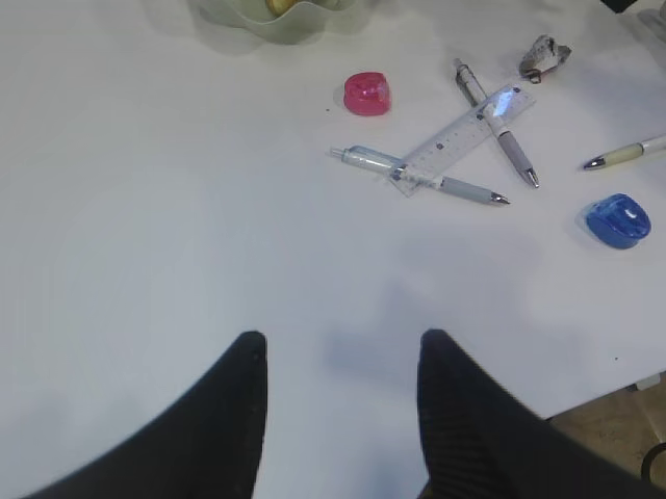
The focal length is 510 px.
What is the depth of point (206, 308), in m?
0.360
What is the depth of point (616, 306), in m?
0.377
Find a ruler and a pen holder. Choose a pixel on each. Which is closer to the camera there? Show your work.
Ruler: at (452, 142), depth ≈ 43.1 cm
Pen holder: at (262, 21), depth ≈ 48.7 cm
Compare the depths: 43.1 < 48.7
Closer to the camera: ruler
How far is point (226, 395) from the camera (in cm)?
8.8
